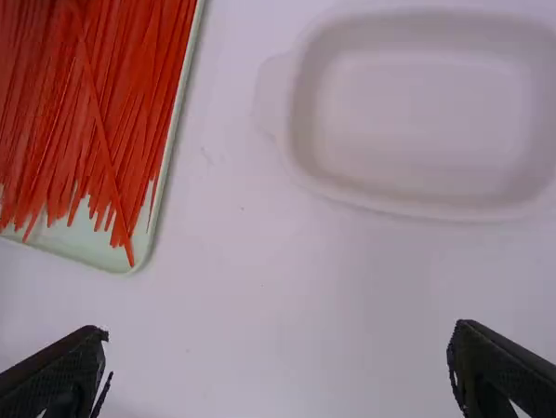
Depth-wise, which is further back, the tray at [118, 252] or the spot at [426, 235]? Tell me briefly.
My answer is the tray at [118, 252].
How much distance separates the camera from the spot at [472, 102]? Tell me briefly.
It's roughly 0.272m from the lens.
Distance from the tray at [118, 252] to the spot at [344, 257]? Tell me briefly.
I'd say 0.214m.
